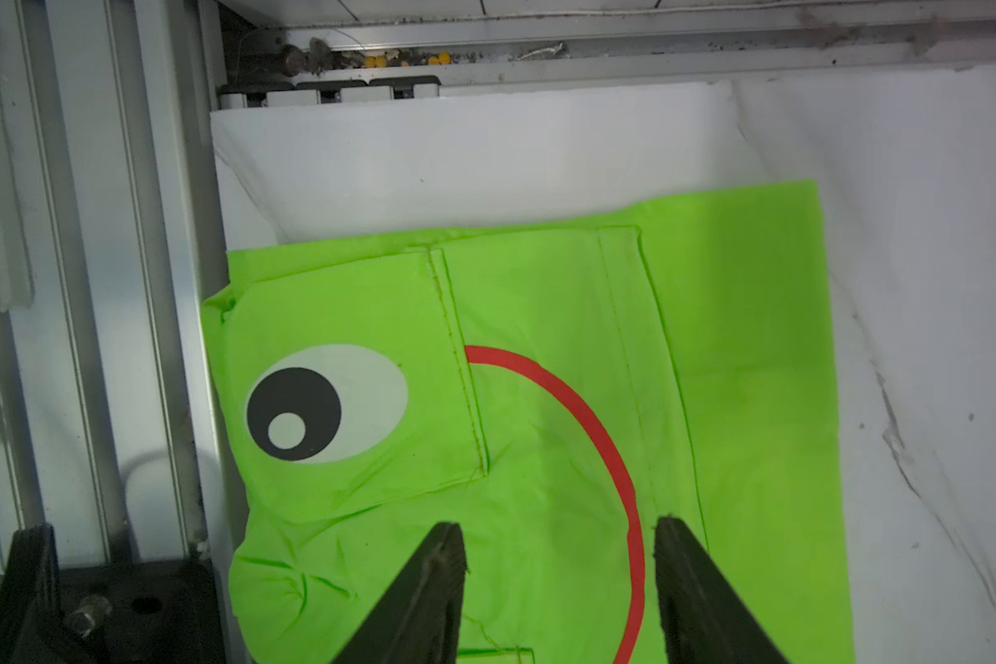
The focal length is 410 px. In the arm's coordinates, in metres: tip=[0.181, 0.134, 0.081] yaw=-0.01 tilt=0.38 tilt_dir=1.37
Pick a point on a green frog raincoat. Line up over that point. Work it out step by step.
Green frog raincoat: pixel (543, 378)
Going straight down, the gripper lands at: (527, 421)
Gap right in the image: about 0.007 m
Gap up in the image: about 0.016 m
Image right, in the arm's axes = (cos(yaw), sin(yaw)) = (cos(-0.01), sin(-0.01)) = (1.000, -0.010)
Image up, in the arm's axes = (-sin(yaw), cos(yaw)) = (0.010, 1.000)
Move = gap right * image right + gap up * image up = 0.007 * (1.000, -0.010) + 0.016 * (0.010, 1.000) = (0.007, 0.016) m
Target = tip + move = (0.181, 0.134) + (0.007, 0.016) = (0.188, 0.150) m
Length of the move = sqrt(0.007^2 + 0.016^2) = 0.017 m
Lined up before moving (within 0.02 m)? 0.017 < 0.02, so yes
